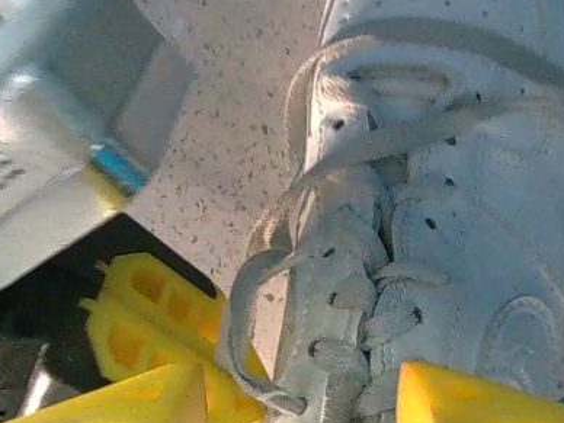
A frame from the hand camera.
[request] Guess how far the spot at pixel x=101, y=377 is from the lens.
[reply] 12.5 cm
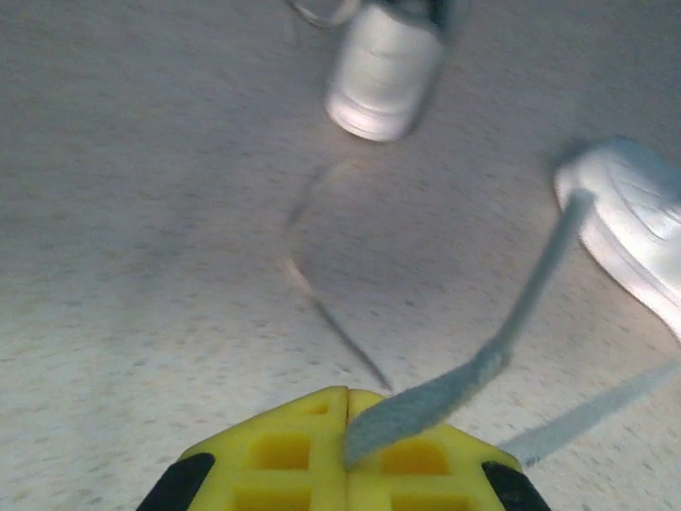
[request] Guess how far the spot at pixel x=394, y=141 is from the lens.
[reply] 36.4 cm
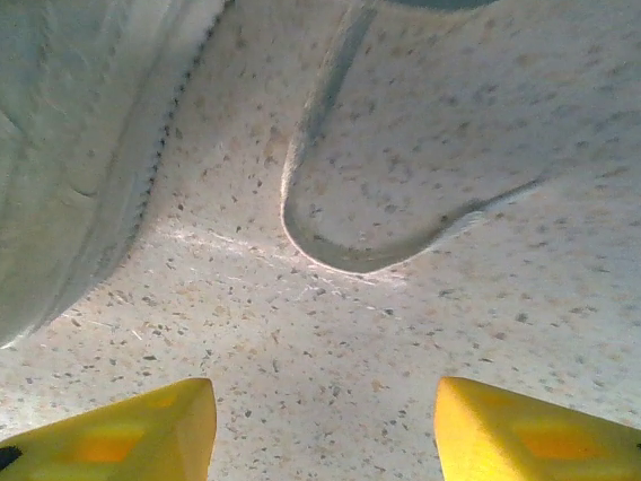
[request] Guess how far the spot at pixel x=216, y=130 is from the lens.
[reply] 14.4 cm
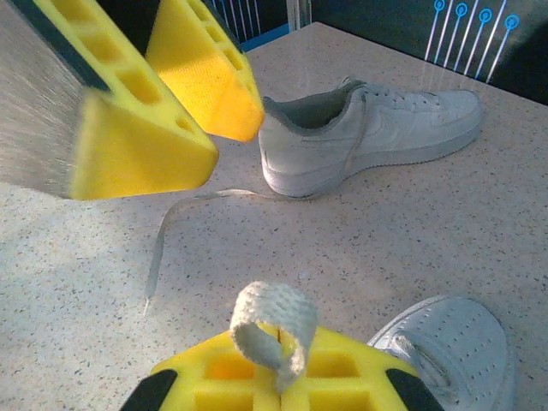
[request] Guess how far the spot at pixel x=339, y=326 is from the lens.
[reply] 29.4 cm
